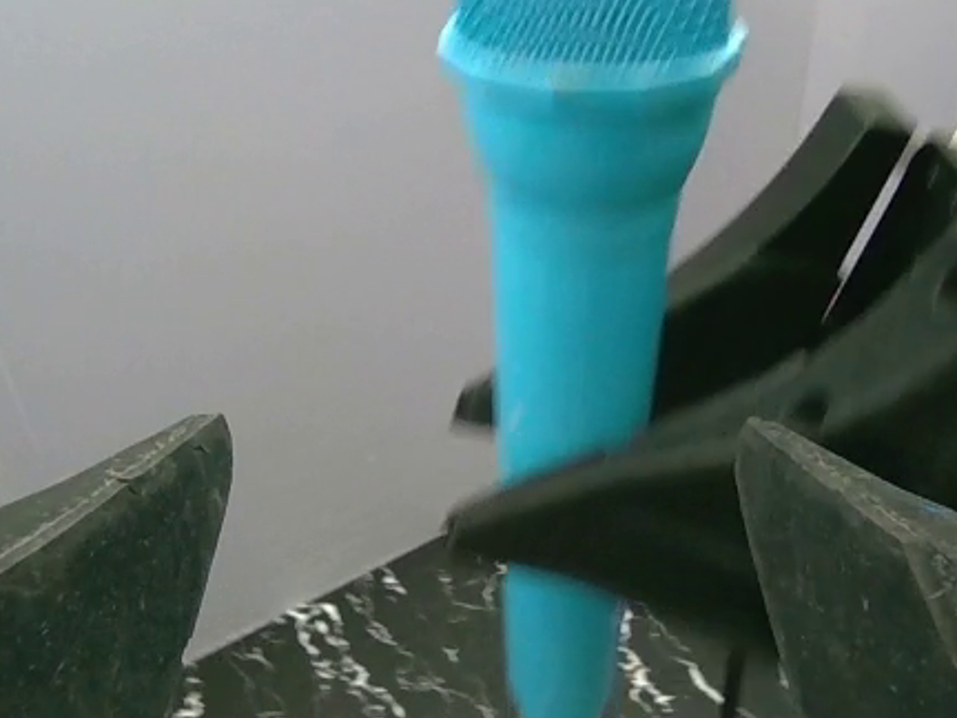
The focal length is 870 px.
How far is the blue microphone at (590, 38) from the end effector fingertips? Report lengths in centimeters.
6.7
